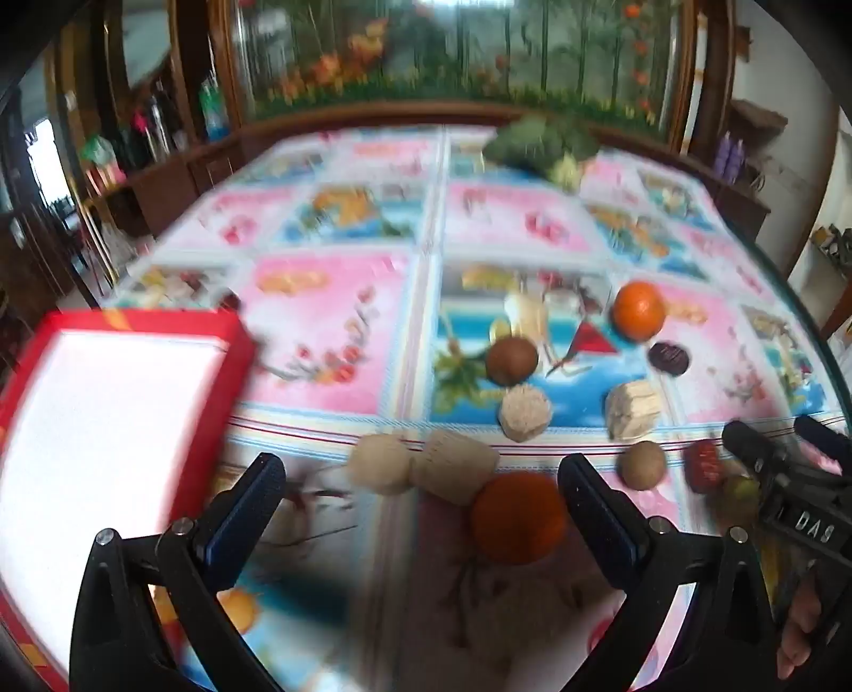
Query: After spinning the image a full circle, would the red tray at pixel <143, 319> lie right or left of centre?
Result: Left
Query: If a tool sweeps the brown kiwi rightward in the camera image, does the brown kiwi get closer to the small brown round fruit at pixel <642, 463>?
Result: Yes
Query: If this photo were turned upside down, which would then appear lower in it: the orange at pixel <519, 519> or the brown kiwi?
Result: The brown kiwi
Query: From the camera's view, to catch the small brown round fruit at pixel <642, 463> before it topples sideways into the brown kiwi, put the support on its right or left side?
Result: Left
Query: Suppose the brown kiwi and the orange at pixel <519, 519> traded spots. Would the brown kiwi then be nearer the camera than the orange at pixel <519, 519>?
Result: Yes
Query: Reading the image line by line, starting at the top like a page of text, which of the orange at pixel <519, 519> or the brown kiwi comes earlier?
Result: The brown kiwi
